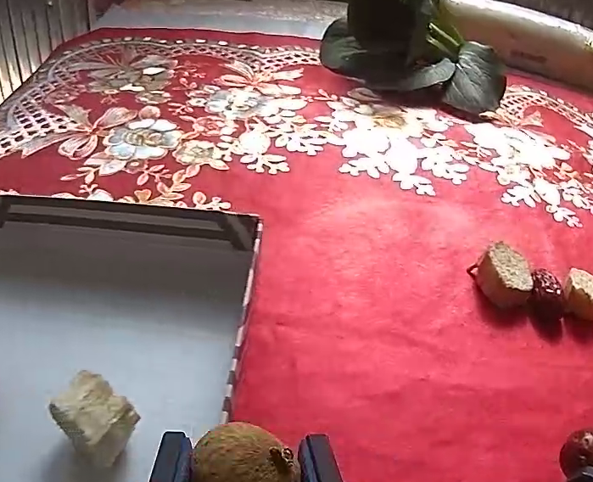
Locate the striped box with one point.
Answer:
[241,316]

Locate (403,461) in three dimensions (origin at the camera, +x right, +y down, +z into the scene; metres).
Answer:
(0.042, 0.082, 0.185)

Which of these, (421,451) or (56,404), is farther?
(421,451)

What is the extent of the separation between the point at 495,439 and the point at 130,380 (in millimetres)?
153

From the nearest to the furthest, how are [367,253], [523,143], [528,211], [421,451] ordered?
[421,451]
[367,253]
[528,211]
[523,143]

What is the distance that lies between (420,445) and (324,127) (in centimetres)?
23.8

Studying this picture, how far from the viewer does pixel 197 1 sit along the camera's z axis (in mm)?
599

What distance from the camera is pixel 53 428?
0.174 m

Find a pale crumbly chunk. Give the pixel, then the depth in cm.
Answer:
(94,418), 15.2 cm

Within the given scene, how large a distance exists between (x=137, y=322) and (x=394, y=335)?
115mm

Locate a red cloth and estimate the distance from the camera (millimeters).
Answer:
[402, 384], 212 millimeters

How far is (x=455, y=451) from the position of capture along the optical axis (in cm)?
19.0

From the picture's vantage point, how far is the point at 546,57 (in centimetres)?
49.6

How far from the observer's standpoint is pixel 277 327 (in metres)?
0.227

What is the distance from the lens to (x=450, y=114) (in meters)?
0.402

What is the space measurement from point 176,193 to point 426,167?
163 mm

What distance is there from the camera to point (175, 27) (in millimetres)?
511

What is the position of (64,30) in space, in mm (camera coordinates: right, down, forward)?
(-341, -338, 705)

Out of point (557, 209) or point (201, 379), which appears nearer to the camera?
point (201, 379)

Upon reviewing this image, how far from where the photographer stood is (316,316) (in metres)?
0.235
